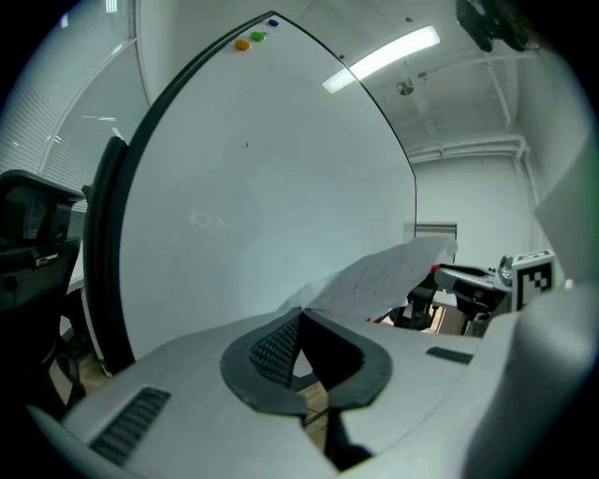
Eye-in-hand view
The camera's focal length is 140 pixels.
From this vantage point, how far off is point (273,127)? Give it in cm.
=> 16.8 cm.
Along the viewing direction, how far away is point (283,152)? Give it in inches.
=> 7.1 in.
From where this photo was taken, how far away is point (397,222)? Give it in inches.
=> 19.8 in.
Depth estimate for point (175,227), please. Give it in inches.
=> 4.5 in.
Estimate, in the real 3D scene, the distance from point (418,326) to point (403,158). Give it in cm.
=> 166.3 cm.
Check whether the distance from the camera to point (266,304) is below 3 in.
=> No.
